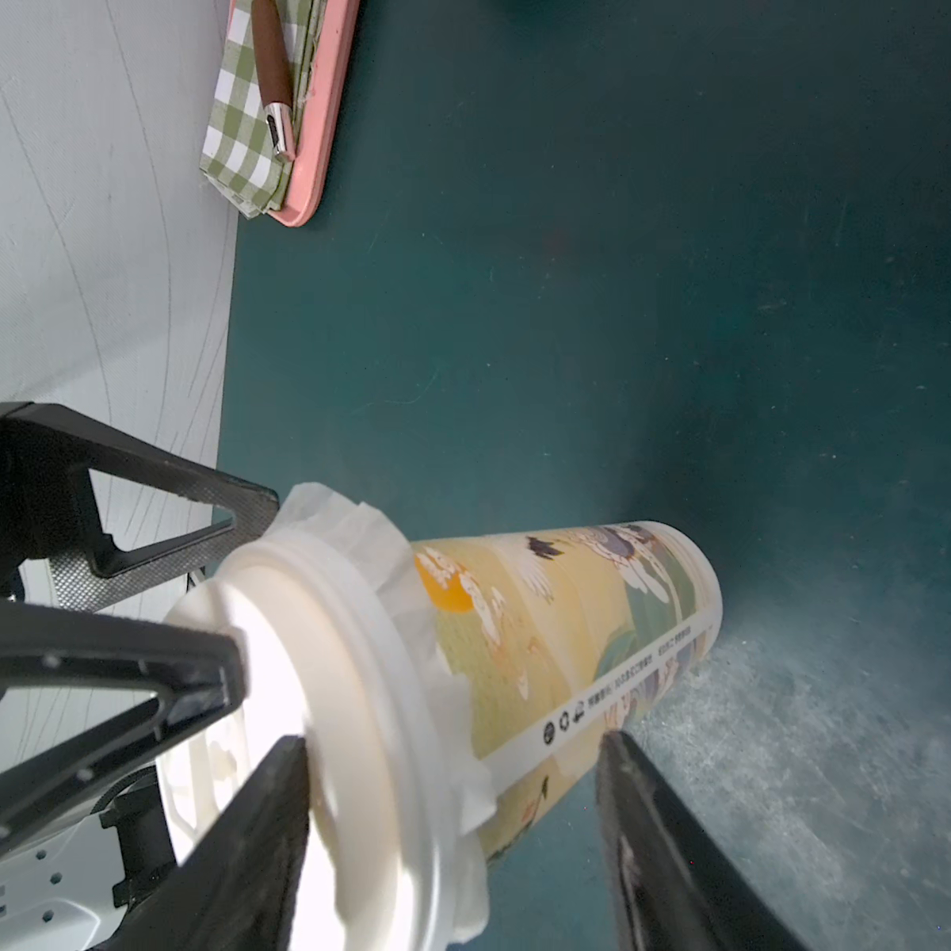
Query: The pink tray at (x=330, y=61) — how far ahead of the fingertips along the approach axis? I need it in centimeters. No need to be exact.
Result: 41 cm ahead.
Query: Measure the sideways offset of the pink tray at (x=330, y=61) from the jaws. I need it in centimeters. No need to be exact.
Result: Looks like 8 cm left.
Query: How far do you have to raise or lower the gripper, in its own frame, to point straight at the pink tray at (x=330, y=61)? I need it in centimeters. No need to be exact.
Result: You need 16 cm up.
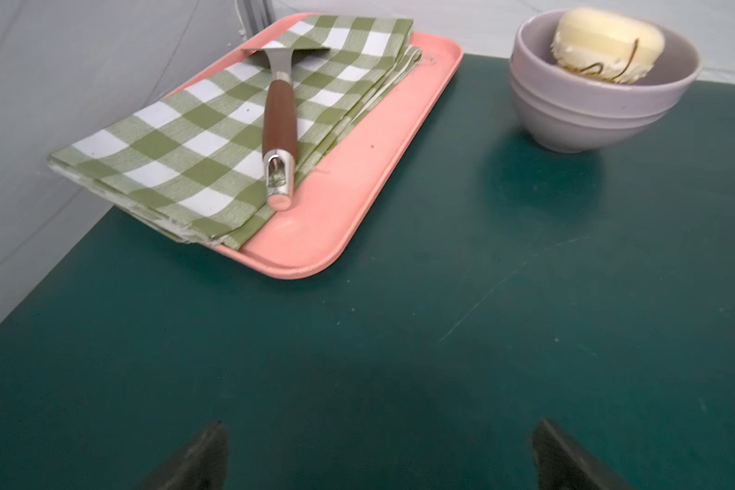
Query: The pink tray at (x=303, y=238) — how far ahead of the fingertips along the approach axis? I need it in centimeters. No need to be exact.
Result: 12 cm ahead.
Query: Measure the sideways offset of the pink tray at (x=303, y=238) from the jaws. I need it in centimeters. No need to be exact.
Result: Looks like 5 cm left.
